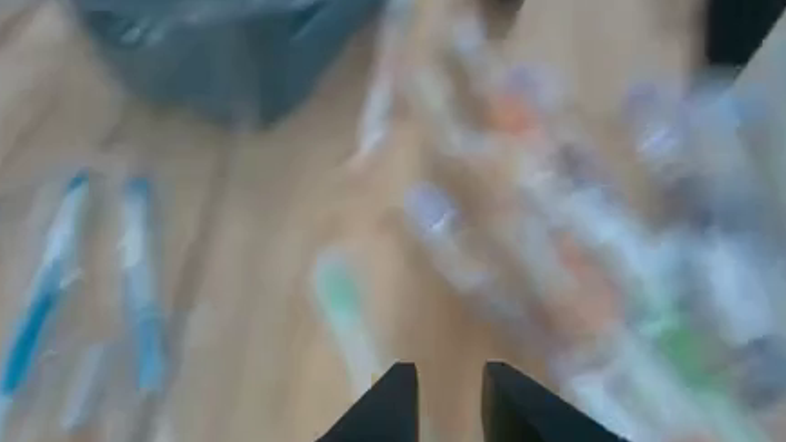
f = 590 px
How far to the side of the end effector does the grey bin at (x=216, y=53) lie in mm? 101 mm to the left
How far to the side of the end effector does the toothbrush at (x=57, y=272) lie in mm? 170 mm to the left
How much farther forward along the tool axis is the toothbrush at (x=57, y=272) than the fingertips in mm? 156 mm
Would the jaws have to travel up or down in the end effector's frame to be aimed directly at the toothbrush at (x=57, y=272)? down
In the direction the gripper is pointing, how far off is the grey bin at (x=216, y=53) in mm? 205 mm
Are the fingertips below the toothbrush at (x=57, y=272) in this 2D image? yes
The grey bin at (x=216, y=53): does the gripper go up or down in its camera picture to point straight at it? up
